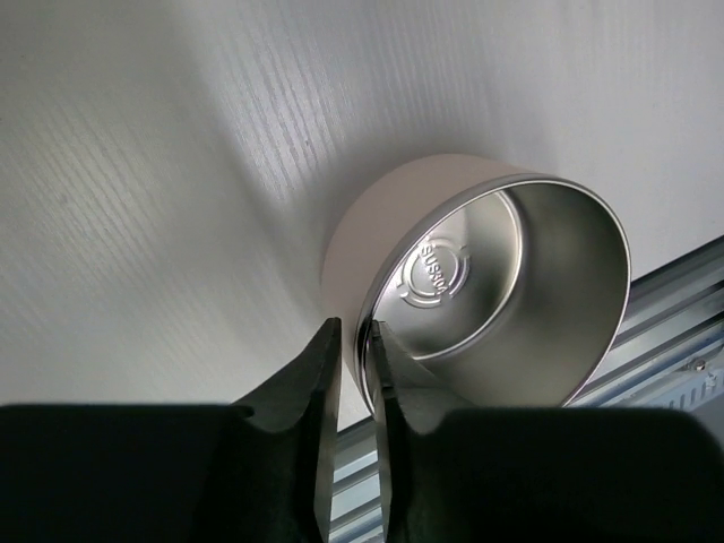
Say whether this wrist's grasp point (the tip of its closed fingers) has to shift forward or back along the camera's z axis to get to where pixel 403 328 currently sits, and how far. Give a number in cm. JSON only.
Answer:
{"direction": "forward", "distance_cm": 6.8}

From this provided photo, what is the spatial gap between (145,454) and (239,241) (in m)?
0.156

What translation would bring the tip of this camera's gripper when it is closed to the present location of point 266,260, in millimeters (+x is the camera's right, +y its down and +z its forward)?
(-39, -26, 39)

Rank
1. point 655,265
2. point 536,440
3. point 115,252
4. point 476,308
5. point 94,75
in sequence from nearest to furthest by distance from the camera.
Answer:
point 536,440, point 94,75, point 115,252, point 476,308, point 655,265

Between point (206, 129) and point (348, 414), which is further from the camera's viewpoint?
point (348, 414)

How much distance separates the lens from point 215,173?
0.167m

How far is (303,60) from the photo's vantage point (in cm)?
16.2

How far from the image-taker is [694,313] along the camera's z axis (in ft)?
1.000

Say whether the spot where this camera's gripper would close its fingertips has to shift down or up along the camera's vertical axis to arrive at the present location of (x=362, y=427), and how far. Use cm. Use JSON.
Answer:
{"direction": "down", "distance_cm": 6.5}

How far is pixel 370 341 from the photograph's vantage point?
0.438 ft

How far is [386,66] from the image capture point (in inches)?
6.79

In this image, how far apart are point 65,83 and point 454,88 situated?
0.143 m

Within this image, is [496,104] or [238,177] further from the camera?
[496,104]

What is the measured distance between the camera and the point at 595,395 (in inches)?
12.00

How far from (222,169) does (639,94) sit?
205mm

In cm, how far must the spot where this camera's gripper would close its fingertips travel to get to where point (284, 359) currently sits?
7.4

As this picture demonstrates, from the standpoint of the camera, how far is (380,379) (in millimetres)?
98

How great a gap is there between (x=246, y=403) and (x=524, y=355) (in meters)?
0.163

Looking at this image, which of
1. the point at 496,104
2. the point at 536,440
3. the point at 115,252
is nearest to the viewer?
the point at 536,440

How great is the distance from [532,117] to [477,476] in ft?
0.669

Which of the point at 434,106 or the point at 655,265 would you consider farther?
the point at 655,265

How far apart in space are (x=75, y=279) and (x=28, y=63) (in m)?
0.074

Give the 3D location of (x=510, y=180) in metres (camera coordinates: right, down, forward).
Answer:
(0.047, -0.030, 0.141)

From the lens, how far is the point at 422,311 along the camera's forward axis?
0.217m

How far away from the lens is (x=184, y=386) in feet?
0.652

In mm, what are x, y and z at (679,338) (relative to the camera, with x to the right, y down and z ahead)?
(225, 45, 311)

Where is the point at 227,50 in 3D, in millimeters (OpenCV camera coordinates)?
(-47, -79, 153)
